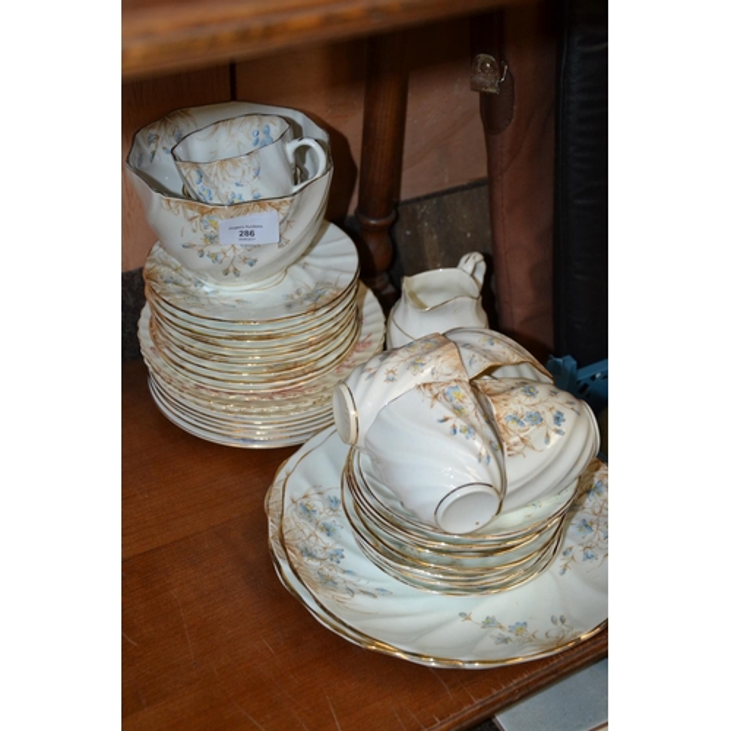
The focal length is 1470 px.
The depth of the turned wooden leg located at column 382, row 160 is 1114 millimetres.
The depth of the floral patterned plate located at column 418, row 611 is 901 millimetres.
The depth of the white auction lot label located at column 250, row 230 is 961 millimetres.
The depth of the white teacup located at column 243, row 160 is 979 millimetres.
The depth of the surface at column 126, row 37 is 673 millimetres.
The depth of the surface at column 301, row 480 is 971 millimetres.
